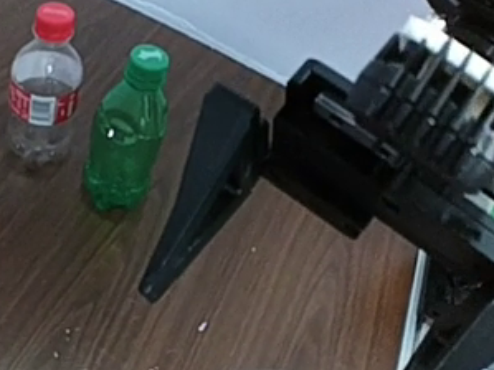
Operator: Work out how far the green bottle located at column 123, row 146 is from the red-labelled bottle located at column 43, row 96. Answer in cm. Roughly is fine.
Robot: Best guess: 8 cm.
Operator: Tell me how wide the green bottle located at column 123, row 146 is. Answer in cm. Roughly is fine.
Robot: Something like 6 cm.
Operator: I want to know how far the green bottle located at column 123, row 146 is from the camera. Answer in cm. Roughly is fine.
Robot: 43 cm, roughly.
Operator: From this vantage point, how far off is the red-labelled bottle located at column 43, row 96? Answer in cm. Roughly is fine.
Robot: Roughly 42 cm from the viewpoint.
